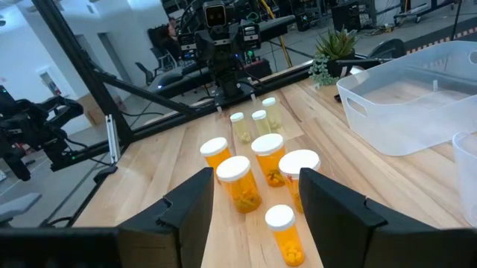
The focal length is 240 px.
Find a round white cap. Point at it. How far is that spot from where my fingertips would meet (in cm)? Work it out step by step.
Where the fingertips would meet: pixel (261, 176), depth ~ 10.9 cm
Round white cap: pixel (214, 146), depth ~ 38.4 cm
Ahead = object depth - fingertip depth = 38.4 - 10.9 = 27.5 cm
Right of the fingertips ~ -4.8 cm
Down from the fingertips ~ -0.2 cm
Total distance = sqrt(ahead**2 + right**2 + down**2) = sqrt(27.5**2 + (-4.8)**2 + (-0.2)**2) = 27.9 cm
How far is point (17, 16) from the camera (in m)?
3.576
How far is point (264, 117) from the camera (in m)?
0.440
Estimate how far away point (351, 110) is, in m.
0.373
